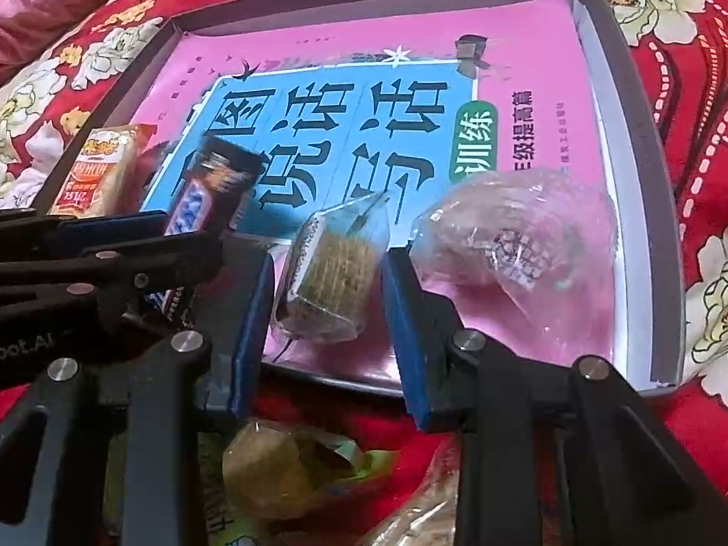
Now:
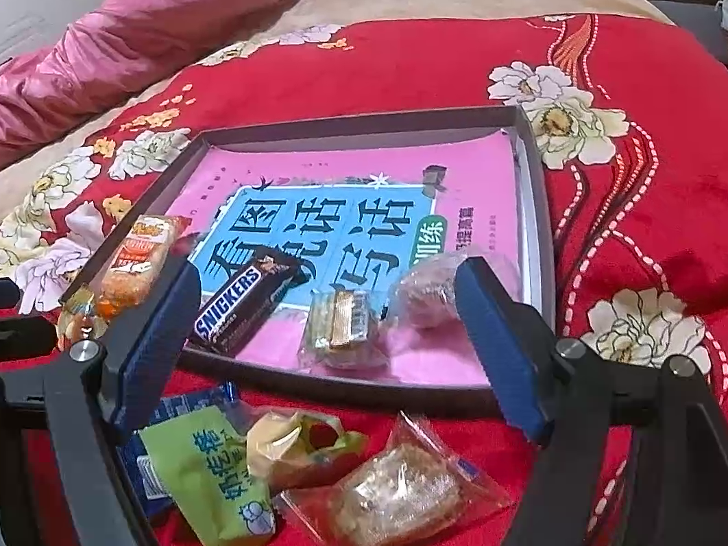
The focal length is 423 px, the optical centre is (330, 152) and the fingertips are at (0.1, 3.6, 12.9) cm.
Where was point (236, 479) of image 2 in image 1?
[219, 507]
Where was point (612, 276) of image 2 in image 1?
[727, 202]
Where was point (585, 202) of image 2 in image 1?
[679, 93]
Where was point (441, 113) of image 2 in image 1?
out of view
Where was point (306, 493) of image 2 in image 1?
[313, 540]
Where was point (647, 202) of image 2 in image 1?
out of view
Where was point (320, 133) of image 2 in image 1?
[317, 1]
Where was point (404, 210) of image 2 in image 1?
[434, 94]
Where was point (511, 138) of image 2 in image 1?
[568, 2]
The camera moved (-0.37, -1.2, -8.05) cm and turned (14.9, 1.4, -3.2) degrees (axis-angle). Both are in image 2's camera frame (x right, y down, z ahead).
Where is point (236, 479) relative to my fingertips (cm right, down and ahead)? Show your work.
In image 1: (219, 507)
Lens distortion: too large to triangulate
Estimated depth ~ 14.2 cm
Right of the camera ~ -4.2 cm
Down from the camera ~ 14.5 cm
From the fingertips = (right, down, depth) - fingertips = (-4.2, 14.5, 14.2) - (0.1, 3.6, 12.9) = (-4.3, 10.9, 1.3) cm
Between the fingers? no
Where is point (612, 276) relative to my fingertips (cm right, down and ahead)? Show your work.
In image 1: (727, 202)
Lens distortion: too large to triangulate
Estimated depth ~ 17.8 cm
Right of the camera ~ 14.8 cm
Down from the camera ~ 6.5 cm
From the fingertips = (right, down, depth) - fingertips = (14.8, 6.5, 17.8) - (0.1, 3.6, 12.9) = (14.7, 2.9, 4.9) cm
Between the fingers? no
